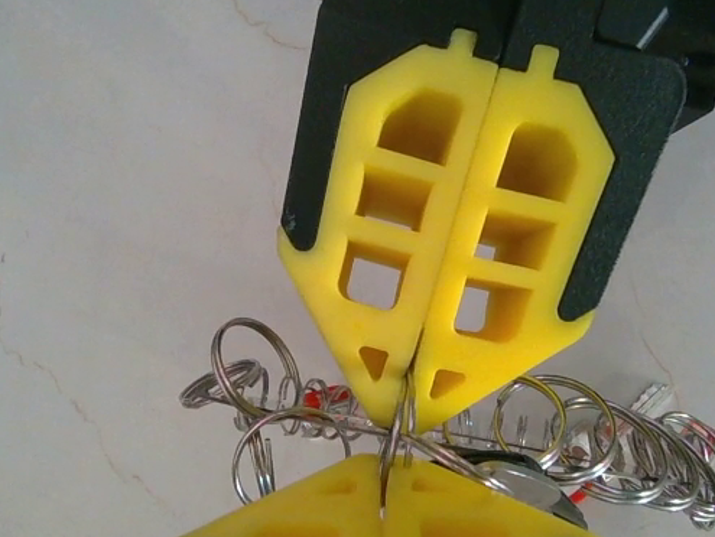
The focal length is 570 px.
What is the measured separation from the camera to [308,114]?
0.085 m

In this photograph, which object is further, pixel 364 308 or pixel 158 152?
pixel 158 152

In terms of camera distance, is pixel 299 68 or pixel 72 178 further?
pixel 72 178

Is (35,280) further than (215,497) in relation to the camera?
Yes

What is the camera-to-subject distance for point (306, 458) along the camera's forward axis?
279 mm

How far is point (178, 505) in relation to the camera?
0.973ft

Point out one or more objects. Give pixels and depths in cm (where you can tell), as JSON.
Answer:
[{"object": "white marble-look table", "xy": [72, 218], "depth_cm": 38.1}, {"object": "grey metal doughnut-shaped keyring", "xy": [527, 475]}]

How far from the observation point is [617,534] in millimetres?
224

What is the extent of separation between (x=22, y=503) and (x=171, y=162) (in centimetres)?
22.0

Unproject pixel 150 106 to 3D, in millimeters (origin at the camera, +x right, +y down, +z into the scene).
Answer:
(-138, -109, 385)

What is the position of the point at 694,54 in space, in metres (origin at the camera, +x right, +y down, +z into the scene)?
(0.063, -0.040, 0.103)

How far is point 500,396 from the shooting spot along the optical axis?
0.244 metres

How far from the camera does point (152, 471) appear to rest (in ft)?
1.009

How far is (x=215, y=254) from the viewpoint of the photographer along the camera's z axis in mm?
333

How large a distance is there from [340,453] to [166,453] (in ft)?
0.331

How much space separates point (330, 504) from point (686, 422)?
0.664ft

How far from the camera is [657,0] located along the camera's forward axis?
7.5 centimetres

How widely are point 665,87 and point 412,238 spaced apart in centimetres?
4.2
